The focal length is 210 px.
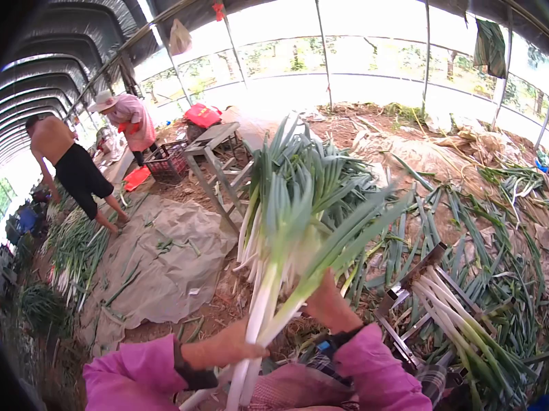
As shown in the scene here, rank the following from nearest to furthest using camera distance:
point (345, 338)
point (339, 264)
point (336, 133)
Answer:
point (345, 338), point (339, 264), point (336, 133)

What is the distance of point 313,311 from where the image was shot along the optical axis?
38.0 cm

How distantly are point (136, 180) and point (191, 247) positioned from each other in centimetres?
149.6

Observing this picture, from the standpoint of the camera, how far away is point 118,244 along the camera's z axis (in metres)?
1.407

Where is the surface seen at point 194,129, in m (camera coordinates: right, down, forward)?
(-0.786, -0.735, 1.852)

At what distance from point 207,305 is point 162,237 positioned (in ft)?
2.292

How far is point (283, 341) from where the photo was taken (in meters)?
0.769

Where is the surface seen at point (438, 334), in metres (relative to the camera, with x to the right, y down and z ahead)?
(0.688, 0.555, 0.570)

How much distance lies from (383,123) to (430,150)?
622 mm

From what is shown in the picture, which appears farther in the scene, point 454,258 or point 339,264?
point 454,258

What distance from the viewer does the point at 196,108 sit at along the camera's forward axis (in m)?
1.859

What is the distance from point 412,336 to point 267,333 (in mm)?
756

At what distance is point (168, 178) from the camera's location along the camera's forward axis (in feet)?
6.219

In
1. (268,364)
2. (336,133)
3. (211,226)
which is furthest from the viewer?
(336,133)

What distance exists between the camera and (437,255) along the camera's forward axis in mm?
598

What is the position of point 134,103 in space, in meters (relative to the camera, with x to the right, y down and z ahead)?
(-1.367, -0.985, 1.528)

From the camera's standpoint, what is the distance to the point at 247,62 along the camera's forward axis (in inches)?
172.27

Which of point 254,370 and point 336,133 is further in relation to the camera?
point 336,133

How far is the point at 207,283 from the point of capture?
1.078 meters

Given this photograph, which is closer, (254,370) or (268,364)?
(254,370)

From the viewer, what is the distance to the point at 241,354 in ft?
0.858

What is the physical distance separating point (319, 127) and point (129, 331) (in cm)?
228.8

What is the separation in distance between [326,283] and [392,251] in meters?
0.743
